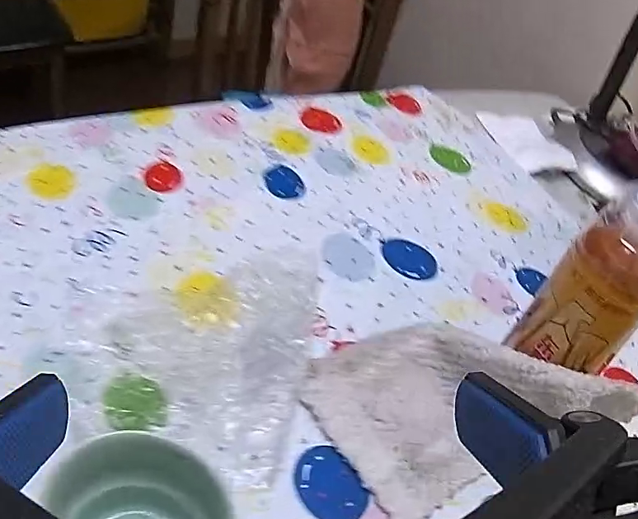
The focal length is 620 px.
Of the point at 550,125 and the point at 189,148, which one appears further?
the point at 550,125

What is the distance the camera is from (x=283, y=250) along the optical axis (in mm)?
476

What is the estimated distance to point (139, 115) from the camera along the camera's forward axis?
0.568 meters

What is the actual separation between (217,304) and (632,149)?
500 mm

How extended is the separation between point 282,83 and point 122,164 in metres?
0.677

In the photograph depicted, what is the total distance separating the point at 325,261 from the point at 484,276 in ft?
0.462

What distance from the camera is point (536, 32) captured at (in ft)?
3.010

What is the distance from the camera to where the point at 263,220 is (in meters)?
0.502

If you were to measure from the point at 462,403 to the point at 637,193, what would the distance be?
0.816 feet

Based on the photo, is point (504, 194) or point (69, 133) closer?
point (69, 133)

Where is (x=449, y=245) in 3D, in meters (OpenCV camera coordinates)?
(0.115, -0.012, 0.537)

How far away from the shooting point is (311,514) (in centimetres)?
33.5

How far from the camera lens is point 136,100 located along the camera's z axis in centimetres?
186.2

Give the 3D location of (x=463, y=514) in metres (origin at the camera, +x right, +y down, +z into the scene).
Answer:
(0.091, 0.157, 0.353)

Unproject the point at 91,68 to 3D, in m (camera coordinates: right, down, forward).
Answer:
(-0.771, -0.649, 1.937)

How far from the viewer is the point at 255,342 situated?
0.408 meters

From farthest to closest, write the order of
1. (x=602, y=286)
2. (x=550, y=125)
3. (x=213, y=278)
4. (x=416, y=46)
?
(x=416, y=46) > (x=550, y=125) > (x=213, y=278) > (x=602, y=286)

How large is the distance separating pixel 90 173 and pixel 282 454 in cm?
29.0

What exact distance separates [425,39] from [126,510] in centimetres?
105.0

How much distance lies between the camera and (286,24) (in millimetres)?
1066

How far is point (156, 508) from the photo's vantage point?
28.6 centimetres

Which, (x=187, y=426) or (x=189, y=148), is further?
(x=189, y=148)

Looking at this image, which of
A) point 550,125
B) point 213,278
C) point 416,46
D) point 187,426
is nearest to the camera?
point 187,426
